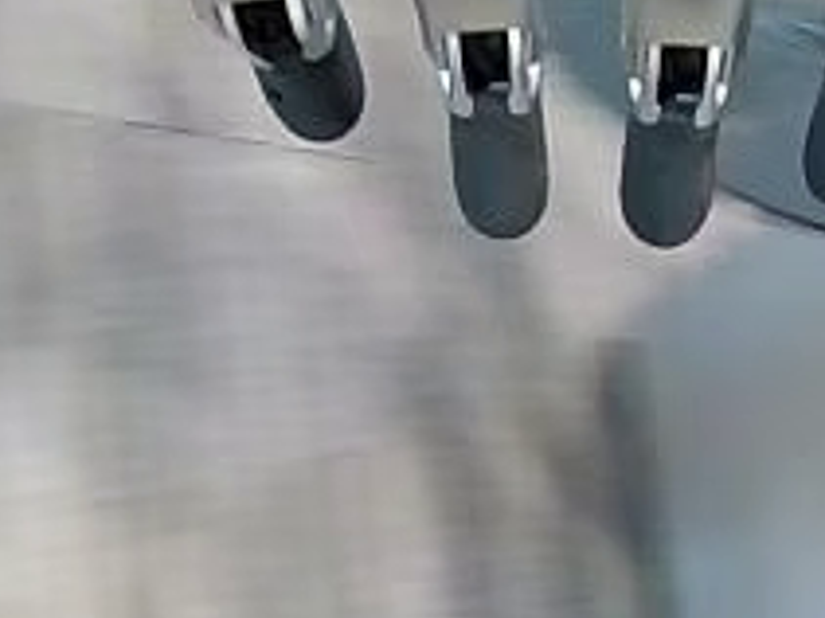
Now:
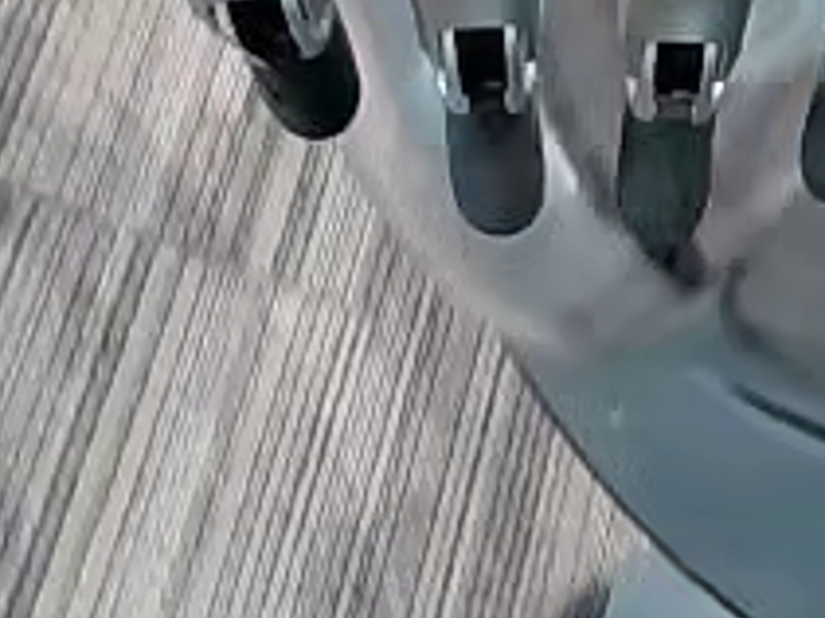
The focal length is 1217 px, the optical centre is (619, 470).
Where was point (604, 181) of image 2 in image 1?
on the gripper
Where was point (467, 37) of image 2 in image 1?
on the gripper
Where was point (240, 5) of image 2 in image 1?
on the gripper
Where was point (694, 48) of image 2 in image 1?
on the gripper
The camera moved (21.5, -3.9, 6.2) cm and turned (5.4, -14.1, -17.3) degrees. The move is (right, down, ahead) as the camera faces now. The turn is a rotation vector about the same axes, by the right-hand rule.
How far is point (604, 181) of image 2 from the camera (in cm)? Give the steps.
In image 1: it moves with the camera, so can't triangulate
Depth ≈ 22.7 cm
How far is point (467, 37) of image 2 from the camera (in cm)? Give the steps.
In image 1: it moves with the camera, so can't triangulate
Depth ≈ 14.8 cm
